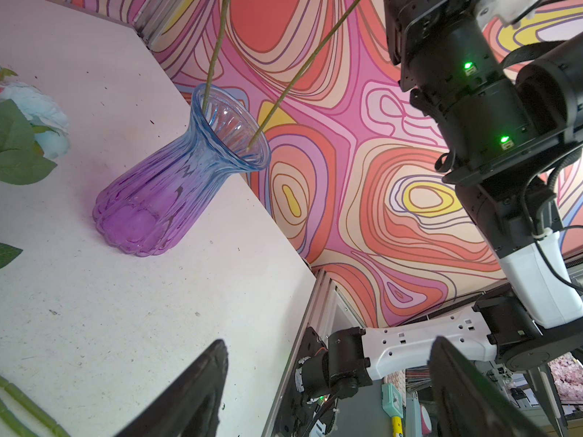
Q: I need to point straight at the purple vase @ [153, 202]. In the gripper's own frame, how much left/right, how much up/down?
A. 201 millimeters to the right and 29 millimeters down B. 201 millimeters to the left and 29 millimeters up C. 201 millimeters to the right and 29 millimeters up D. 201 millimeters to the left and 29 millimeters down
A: D
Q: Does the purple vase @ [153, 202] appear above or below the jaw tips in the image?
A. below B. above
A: B
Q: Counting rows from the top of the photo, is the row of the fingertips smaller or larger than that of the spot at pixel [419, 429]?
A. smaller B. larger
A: A
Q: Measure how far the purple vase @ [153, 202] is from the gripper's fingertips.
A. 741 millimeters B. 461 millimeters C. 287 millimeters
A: C
